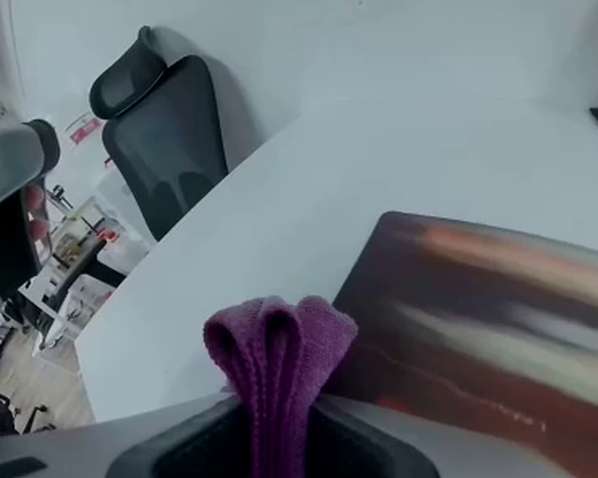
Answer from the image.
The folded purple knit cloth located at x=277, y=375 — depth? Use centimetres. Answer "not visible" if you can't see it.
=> 8.5
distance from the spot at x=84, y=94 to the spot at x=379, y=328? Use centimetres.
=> 159.3
